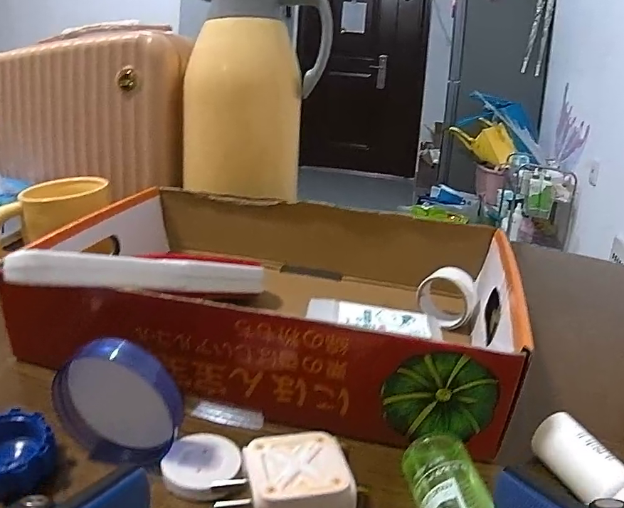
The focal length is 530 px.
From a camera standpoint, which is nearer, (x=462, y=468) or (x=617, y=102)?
(x=462, y=468)

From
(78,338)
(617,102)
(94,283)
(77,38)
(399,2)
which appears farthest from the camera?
(399,2)

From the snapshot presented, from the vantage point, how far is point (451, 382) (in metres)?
0.246

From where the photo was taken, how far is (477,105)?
2801 mm

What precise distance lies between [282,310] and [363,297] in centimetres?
7.6

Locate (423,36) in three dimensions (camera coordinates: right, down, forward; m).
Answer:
(0.961, -1.960, 4.372)

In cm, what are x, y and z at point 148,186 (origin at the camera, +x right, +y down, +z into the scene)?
(-19.5, -8.5, 61.5)

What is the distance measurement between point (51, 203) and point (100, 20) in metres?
2.822

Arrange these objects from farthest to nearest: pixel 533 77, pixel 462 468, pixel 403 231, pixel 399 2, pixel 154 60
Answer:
pixel 399 2, pixel 533 77, pixel 154 60, pixel 403 231, pixel 462 468

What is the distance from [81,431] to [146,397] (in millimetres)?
53

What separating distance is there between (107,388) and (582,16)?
248.5 centimetres

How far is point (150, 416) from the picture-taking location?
9.27 inches

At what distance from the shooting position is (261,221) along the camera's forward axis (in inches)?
19.47

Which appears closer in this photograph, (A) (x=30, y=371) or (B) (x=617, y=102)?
(A) (x=30, y=371)

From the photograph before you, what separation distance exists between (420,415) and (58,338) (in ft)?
0.738

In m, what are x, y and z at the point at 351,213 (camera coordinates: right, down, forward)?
(0.035, -0.036, 0.470)

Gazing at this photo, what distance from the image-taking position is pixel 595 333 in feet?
1.389

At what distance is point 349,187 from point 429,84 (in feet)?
3.882

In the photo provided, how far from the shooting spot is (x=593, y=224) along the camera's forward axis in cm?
168.6

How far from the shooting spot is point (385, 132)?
15.365 ft

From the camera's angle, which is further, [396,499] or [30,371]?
[30,371]

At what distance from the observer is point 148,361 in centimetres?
23.3

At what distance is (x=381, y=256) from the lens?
1.557ft
